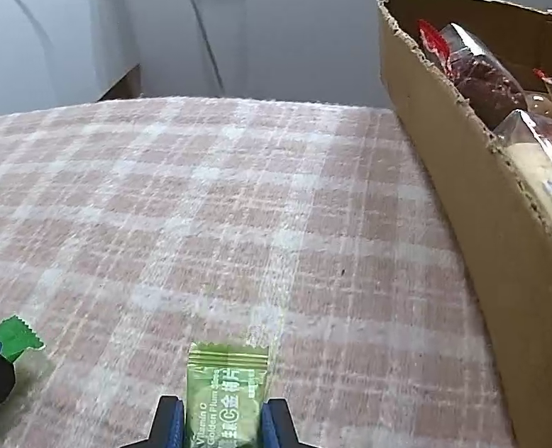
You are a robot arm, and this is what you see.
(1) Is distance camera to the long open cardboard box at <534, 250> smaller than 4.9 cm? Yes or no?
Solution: no
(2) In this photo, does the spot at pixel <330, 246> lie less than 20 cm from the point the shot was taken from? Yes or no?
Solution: yes
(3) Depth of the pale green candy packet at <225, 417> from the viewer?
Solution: approximately 10.8 cm
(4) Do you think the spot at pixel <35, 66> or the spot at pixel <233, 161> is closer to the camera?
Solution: the spot at pixel <233, 161>
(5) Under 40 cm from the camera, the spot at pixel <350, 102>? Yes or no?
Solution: no
